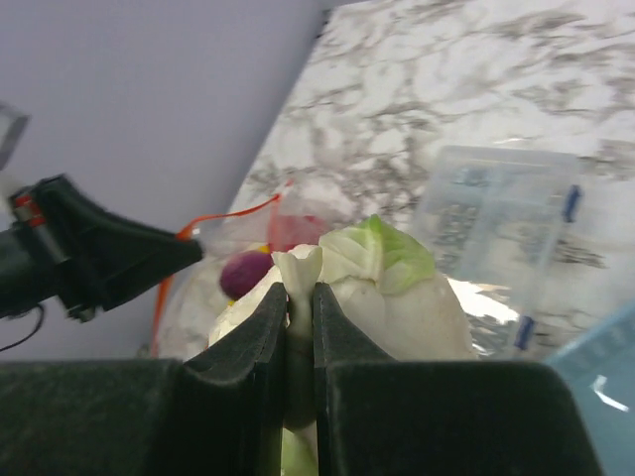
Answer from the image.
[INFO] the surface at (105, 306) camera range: 11.4 inches
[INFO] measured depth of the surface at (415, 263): 6.2 inches
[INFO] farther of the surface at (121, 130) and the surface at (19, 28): the surface at (121, 130)
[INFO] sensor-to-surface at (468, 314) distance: 14.7 inches
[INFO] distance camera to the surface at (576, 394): 1.3 inches
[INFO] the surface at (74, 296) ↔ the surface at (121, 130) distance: 16.2 inches
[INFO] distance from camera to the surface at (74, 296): 10.8 inches
